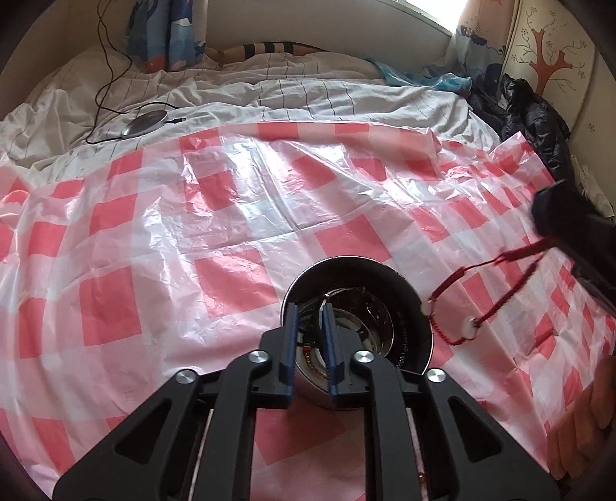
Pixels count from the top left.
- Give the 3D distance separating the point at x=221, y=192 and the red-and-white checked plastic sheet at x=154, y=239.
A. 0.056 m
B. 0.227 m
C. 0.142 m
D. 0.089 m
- D.
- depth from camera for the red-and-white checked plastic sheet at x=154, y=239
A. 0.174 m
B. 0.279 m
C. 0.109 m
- A.
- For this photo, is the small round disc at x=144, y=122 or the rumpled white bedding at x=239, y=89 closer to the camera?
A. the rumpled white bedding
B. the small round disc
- B.
